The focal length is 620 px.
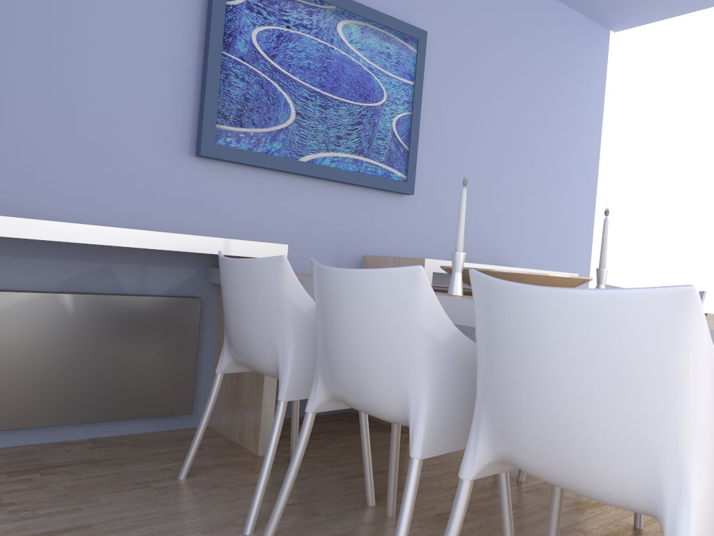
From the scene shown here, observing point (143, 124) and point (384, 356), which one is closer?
point (384, 356)

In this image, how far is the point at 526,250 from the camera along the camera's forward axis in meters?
4.16

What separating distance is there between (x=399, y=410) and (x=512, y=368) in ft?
1.31

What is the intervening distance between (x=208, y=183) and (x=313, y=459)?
4.15 ft

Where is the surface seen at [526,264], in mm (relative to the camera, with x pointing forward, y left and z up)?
(4173, -1146, 26)

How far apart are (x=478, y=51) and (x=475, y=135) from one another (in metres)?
0.50

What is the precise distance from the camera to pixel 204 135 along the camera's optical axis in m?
2.64

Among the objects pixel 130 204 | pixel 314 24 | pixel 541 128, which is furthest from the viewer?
pixel 541 128

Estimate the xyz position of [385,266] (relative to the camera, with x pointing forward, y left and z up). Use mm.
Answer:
(3165, -148, 9)

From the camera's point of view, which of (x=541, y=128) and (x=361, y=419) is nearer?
(x=361, y=419)

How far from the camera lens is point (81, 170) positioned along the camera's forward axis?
7.92ft

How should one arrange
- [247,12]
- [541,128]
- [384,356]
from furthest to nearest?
[541,128]
[247,12]
[384,356]

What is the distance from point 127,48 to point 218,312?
1164 mm

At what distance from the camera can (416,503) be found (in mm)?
2078

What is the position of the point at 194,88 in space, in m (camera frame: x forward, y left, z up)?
(2.67, 0.70, 0.77)

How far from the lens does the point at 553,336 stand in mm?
1028

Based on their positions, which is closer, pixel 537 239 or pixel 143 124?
pixel 143 124

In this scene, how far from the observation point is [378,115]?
3.23 m

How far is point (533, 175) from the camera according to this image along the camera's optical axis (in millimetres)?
4168

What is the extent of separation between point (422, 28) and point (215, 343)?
2.08m

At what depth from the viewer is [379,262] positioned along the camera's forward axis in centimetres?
321

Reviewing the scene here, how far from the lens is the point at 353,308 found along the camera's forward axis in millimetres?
1466

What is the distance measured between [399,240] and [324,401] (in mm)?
1853
